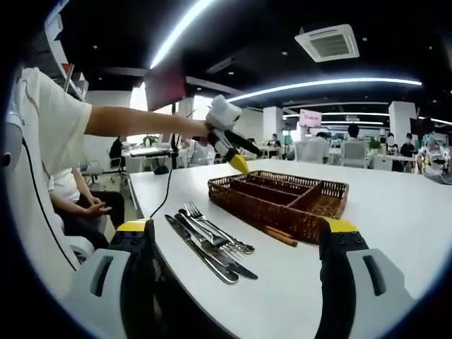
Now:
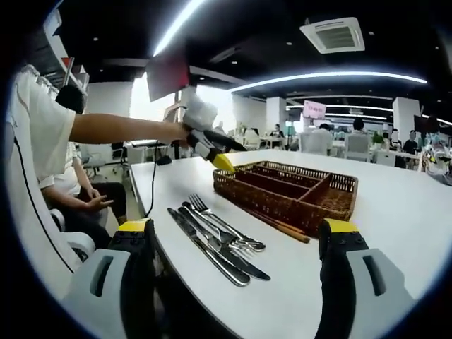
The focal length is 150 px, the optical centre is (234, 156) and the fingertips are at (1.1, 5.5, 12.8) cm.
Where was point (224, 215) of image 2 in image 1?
[217, 221]
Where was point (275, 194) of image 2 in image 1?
[265, 202]
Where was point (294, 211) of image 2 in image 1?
[282, 217]
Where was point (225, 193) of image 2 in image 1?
[219, 201]
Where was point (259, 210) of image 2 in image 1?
[250, 217]
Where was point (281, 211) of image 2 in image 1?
[271, 217]
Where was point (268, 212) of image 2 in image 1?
[259, 219]
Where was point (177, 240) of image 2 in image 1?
[173, 244]
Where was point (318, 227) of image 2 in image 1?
[306, 231]
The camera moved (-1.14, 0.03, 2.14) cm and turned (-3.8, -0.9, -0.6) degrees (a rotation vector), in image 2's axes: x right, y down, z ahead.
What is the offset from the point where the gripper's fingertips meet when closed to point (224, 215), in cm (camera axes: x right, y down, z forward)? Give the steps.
Same point in image 1: (217, 221)
Lens distortion: small
Without the rotation = (217, 221) rotated by (3.8, 0.9, 0.6) degrees = (219, 209)
Shift in y = 209 - 215 = -6 px, too small to triangulate
Estimated depth: about 27.5 cm
Right of the camera: about -2.0 cm
Down from the camera: about 11.5 cm
Offset = (right, down, depth) - fingertips = (-2.0, 11.5, 27.5) - (1.1, 5.5, 12.8) = (-3.1, 6.0, 14.7) cm
Would the fingertips close on that exact spot? no
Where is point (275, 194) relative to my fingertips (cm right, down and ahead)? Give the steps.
Same point in image 1: (265, 202)
Lens distortion: small
Without the rotation = (265, 202) rotated by (3.8, 0.9, 0.6) degrees = (266, 192)
Shift in x = 266 - 275 = -9 px, too small to triangulate
Estimated depth: about 25.7 cm
Right of the camera: about 7.3 cm
Down from the camera: about 6.8 cm
Offset = (right, down, depth) - fingertips = (7.3, 6.8, 25.7) - (1.1, 5.5, 12.8) = (6.2, 1.3, 12.9) cm
Would the fingertips close on that exact spot? no
